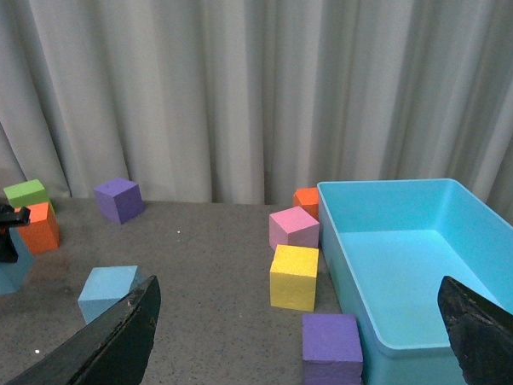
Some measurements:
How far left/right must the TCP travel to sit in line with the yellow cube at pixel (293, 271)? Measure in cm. For the yellow cube at pixel (293, 271): 3 centimeters to the right.
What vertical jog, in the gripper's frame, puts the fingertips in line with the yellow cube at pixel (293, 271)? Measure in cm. The TCP, moving up or down in the gripper frame to center on the yellow cube at pixel (293, 271), needs to go 22 centimeters down.
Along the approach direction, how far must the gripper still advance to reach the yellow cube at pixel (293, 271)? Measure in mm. The yellow cube at pixel (293, 271): 262 millimeters.
